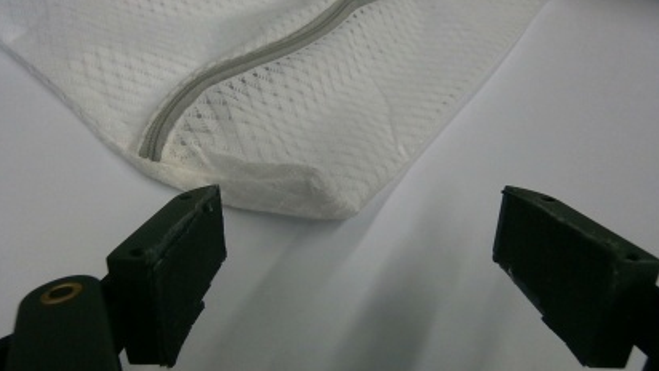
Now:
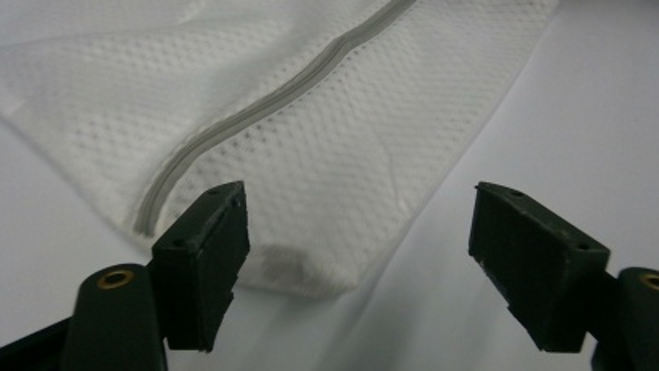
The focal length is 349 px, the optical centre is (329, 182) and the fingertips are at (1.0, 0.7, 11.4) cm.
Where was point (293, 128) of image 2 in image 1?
[299, 73]
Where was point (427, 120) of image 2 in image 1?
[428, 78]
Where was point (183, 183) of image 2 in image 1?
[190, 111]
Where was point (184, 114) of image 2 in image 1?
[190, 56]
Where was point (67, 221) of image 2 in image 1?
[71, 144]
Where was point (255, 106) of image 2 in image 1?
[263, 49]
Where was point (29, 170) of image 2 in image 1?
[31, 95]
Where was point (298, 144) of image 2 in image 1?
[303, 88]
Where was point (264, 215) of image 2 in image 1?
[271, 144]
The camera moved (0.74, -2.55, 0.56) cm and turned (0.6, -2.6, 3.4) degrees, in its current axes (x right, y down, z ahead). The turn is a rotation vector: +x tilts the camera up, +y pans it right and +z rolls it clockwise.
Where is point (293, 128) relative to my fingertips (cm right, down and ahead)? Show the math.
Same point in image 1: (299, 73)
Lens distortion: small
With the camera's turn undone = (299, 73) rotated by (-0.6, 2.6, -3.4) degrees = (309, 79)
Parallax in y = 79 - 128 = -49 px
Pixels from centre = 79 - 182 = -103 px
Depth = (focal length * move down - pixels from centre * move ahead) / parallax = (349 * (-2.55) - (-103) * 0.56) / (-49) = (-889.95 - (-57.68)) / (-49) = -832.27 / (-49) = 17.0 cm
Right of the camera = (x - centre x) * depth / focal length = (293 - 329) * 17.0 / 349 = -1.8 cm
Down from the camera = (y - centre y) * depth / focal length = (128 - 182) * 17.0 / 349 = -2.6 cm
Offset = (right, down, depth) - fingertips = (-1.8, -2.6, 17.0) - (1.0, 0.7, 11.4) = (-2.8, -3.3, 5.6) cm
Is that point where the fingertips would close? no
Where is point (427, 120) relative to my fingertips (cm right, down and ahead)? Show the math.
Same point in image 1: (428, 78)
Lens distortion: small
With the camera's turn undone = (428, 78) rotated by (-0.6, 2.6, -3.4) degrees = (439, 74)
Parallax in y = 74 - 120 = -46 px
Pixels from centre = 74 - 182 = -108 px
Depth = (focal length * move down - pixels from centre * move ahead) / parallax = (349 * (-2.55) - (-108) * 0.56) / (-46) = (-889.95 - (-60.48)) / (-46) = -829.47 / (-46) = 18.0 cm
Right of the camera = (x - centre x) * depth / focal length = (427 - 329) * 18.0 / 349 = 5.1 cm
Down from the camera = (y - centre y) * depth / focal length = (120 - 182) * 18.0 / 349 = -3.2 cm
Offset = (right, down, depth) - fingertips = (5.1, -3.2, 18.0) - (1.0, 0.7, 11.4) = (4.1, -3.9, 6.6) cm
Is that point where the fingertips would close? no
